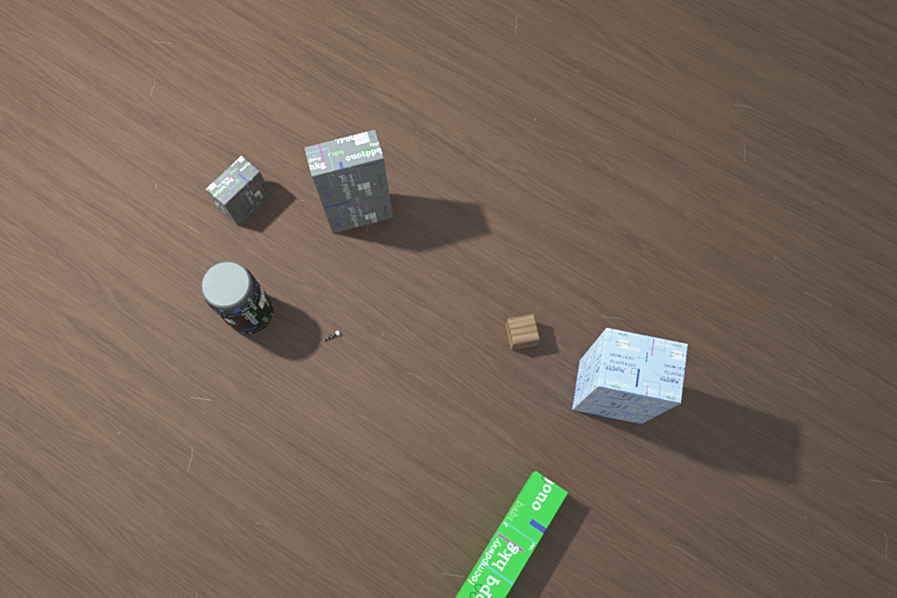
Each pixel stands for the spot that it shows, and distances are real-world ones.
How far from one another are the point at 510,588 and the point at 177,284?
1.909 feet

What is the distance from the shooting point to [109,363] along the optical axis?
970 millimetres

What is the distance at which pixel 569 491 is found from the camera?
92.7 cm

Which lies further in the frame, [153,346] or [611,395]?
[153,346]

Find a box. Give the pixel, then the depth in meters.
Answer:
[350, 180], 0.898 meters

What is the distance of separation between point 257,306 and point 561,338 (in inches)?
15.51

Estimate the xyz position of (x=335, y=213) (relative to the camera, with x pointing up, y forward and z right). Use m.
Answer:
(0.112, 0.971, -0.147)

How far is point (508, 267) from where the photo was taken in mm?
1015

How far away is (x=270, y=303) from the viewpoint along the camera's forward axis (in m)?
0.974

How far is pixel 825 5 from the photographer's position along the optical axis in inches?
45.19

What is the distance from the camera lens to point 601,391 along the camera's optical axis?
0.819 metres

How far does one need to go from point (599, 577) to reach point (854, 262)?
555 millimetres

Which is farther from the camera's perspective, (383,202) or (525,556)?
(383,202)

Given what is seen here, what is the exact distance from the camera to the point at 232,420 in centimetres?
95.0

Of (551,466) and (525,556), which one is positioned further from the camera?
(551,466)

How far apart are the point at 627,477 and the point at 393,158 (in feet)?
1.767

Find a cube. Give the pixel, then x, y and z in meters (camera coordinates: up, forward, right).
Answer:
(522, 332), at (-0.043, 0.952, 0.095)

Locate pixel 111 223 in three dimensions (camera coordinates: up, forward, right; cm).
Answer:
(10.4, 102.8, -46.7)

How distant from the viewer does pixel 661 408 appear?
33.15 inches
